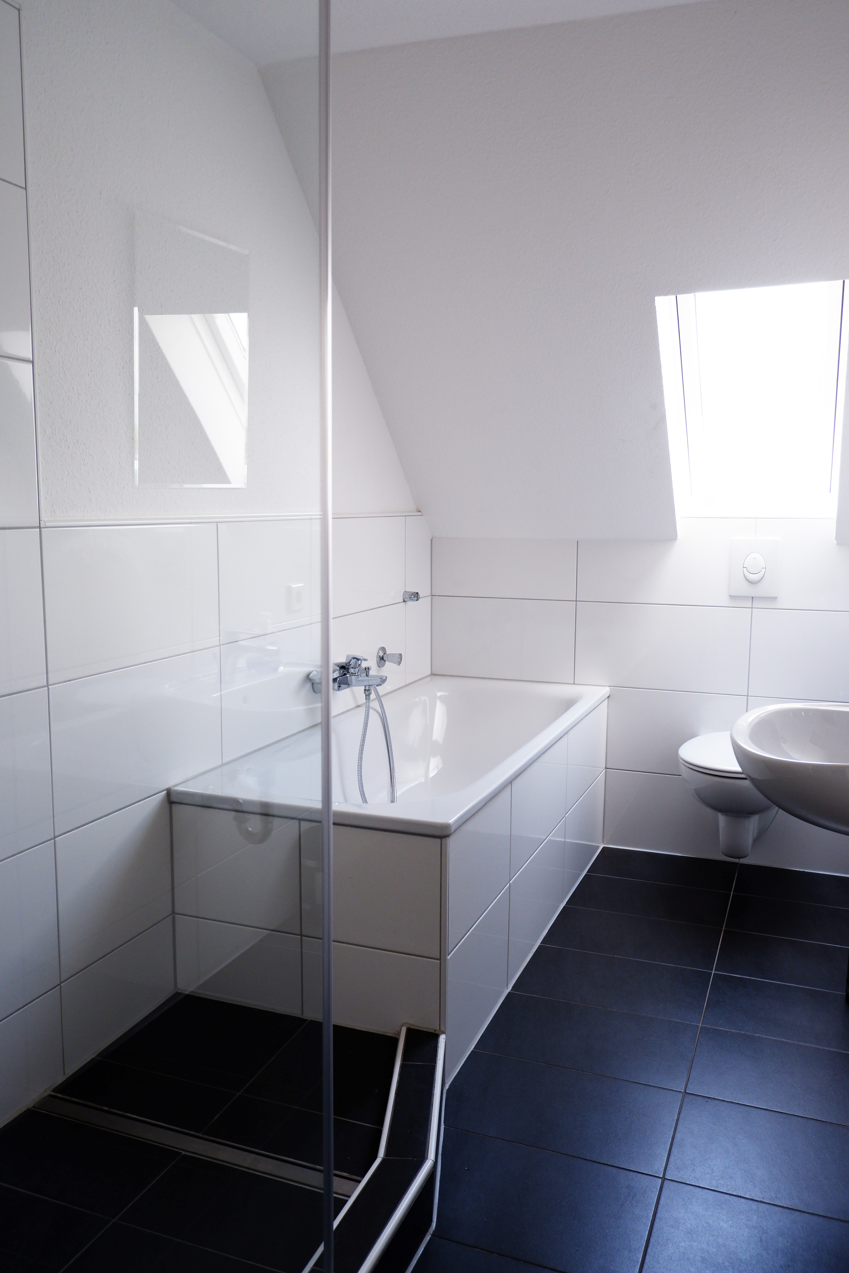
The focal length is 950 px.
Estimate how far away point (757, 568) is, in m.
3.237
